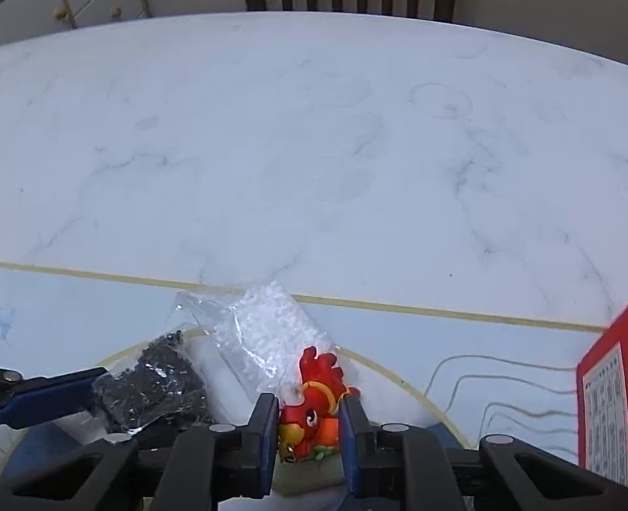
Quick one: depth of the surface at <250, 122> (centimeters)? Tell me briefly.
It's roughly 31.4 centimetres from the lens.
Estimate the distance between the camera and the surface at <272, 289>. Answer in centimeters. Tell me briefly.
The camera is 20.8 centimetres from the surface at <272, 289>.
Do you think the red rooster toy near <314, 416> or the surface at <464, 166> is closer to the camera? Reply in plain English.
The red rooster toy near <314, 416>, by the look of it.
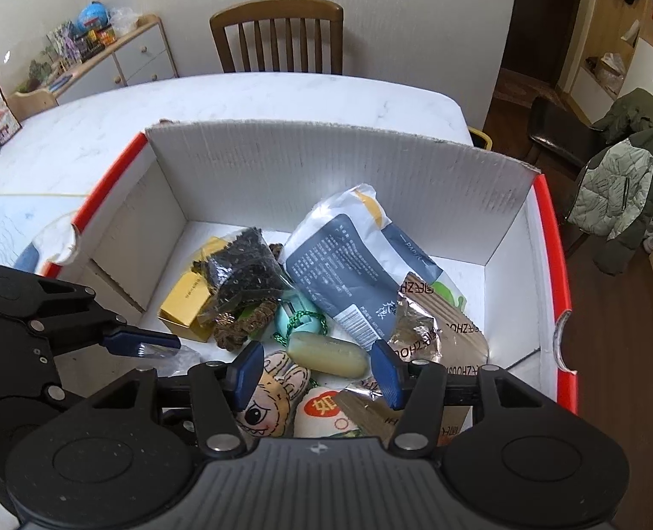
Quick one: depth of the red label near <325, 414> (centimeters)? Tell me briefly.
It's roughly 15.7 centimetres from the lens.
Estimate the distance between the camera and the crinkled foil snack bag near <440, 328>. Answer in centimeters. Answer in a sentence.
The camera is 15.9 centimetres from the crinkled foil snack bag near <440, 328>.
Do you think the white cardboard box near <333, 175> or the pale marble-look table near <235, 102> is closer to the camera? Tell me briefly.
The white cardboard box, by the look of it.
